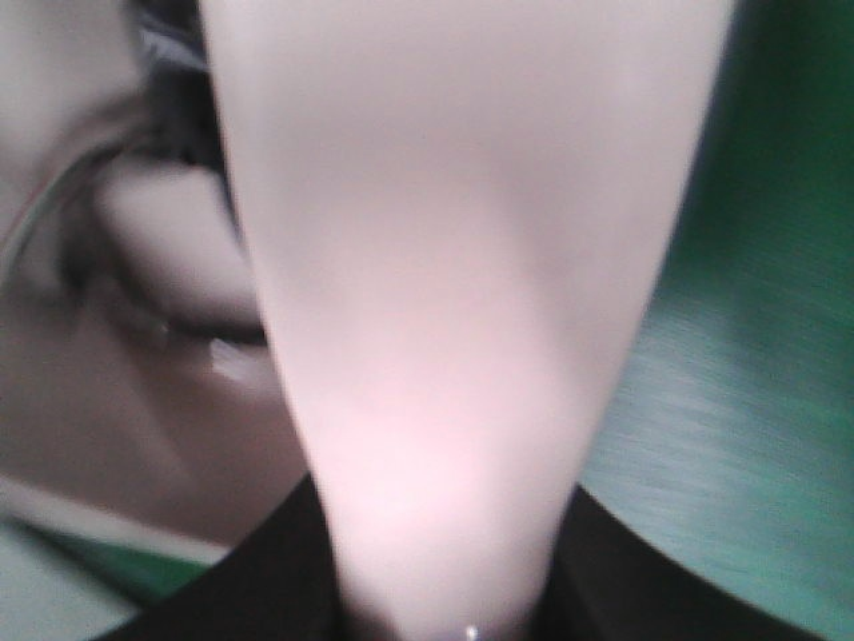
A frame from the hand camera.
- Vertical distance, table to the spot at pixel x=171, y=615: 4.5 in
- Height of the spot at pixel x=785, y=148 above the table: 0.0 in
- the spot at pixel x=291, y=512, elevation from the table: 3.7 in
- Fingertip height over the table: 2.4 in
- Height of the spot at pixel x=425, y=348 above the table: 3.7 in
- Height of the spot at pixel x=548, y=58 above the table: 3.6 in
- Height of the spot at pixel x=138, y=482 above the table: 1.3 in
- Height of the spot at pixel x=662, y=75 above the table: 3.2 in
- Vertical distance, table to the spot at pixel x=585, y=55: 3.5 in
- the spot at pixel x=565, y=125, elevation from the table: 3.5 in
